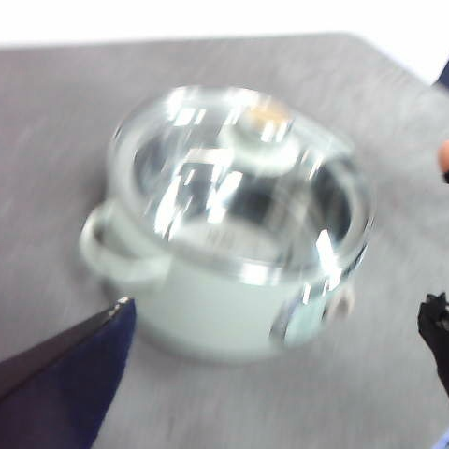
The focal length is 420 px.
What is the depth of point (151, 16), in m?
0.774
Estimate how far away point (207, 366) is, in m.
0.392
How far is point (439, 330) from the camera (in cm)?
12.0
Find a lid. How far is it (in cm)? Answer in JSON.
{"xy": [295, 208], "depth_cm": 49.3}
